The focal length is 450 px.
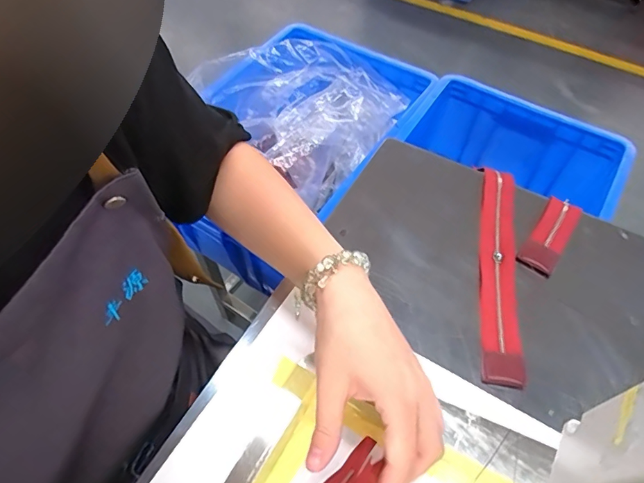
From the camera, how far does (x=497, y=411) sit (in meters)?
0.356

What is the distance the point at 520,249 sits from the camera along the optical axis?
440 mm

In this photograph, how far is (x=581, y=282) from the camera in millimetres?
429

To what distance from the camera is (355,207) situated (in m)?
0.464

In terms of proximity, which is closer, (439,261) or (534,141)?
(439,261)

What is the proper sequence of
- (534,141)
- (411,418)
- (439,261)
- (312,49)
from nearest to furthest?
(411,418), (439,261), (312,49), (534,141)

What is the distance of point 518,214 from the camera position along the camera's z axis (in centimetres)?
46.3

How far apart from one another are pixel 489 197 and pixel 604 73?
6.306 ft

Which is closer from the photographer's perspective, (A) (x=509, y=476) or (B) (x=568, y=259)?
(A) (x=509, y=476)

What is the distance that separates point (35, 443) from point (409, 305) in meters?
0.293

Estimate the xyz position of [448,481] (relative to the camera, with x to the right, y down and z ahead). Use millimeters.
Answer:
(92, 173, 327)

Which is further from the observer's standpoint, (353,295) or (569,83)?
(569,83)

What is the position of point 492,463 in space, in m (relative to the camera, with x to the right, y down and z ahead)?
(0.127, 0.165, 0.336)

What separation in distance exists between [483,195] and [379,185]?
0.360 feet

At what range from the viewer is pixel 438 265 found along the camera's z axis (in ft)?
1.417

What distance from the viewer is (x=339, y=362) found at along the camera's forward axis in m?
0.286

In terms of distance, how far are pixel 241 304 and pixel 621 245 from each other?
922 millimetres

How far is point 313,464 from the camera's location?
28.3cm

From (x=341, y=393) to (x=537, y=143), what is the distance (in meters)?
0.764

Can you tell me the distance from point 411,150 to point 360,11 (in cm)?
204.1

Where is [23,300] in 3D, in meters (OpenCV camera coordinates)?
(-0.140, 0.027, 0.211)

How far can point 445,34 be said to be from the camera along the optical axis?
2125mm

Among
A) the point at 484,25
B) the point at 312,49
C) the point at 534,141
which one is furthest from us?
the point at 484,25
